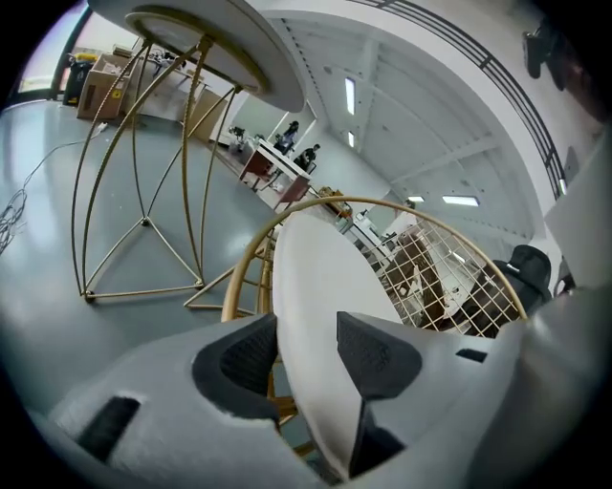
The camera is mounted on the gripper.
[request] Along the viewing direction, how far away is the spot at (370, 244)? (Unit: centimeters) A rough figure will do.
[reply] 122 centimeters.
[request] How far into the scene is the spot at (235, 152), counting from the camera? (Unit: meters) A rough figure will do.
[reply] 2.93 meters.
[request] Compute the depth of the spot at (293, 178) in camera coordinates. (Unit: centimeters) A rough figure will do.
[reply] 126 centimeters.
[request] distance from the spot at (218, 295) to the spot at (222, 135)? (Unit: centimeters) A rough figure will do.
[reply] 363 centimeters.
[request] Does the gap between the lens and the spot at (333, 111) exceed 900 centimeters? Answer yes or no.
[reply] No.
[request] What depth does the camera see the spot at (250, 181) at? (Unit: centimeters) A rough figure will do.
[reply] 178 centimeters.
